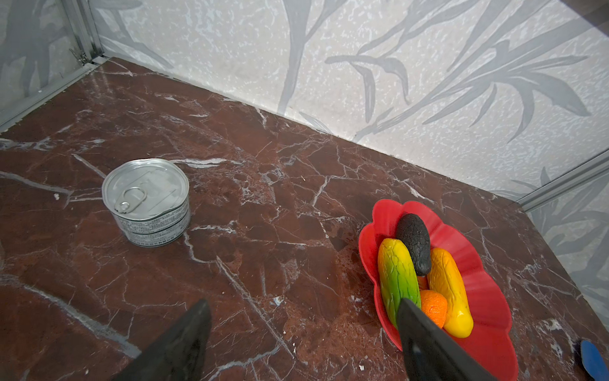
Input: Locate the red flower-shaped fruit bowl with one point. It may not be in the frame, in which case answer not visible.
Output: <487, 297>
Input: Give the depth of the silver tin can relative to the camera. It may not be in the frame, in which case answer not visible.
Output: 8.7 inches
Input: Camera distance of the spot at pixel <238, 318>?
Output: 9.5 inches
